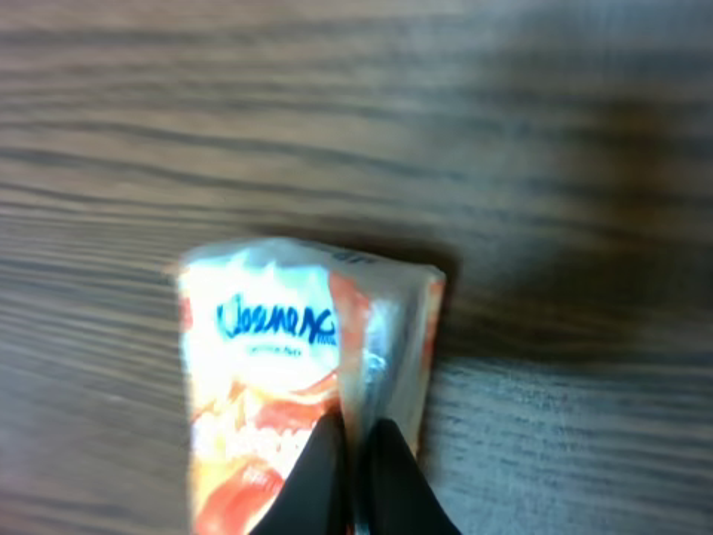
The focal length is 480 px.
**Question:** What's the z-distance of the point at (694,406) from the camera?
**Answer:** The depth is 0.09 meters.

**Question:** How far does the camera sit from the point at (141,244)?
**Answer:** I'd estimate 0.13 meters.

**Question:** Camera distance of the point at (418,351)?
**Answer:** 0.10 meters from the camera.

**Question:** How far into the scene is the point at (591,378), counting from the camera?
**Answer:** I'd say 0.10 meters.

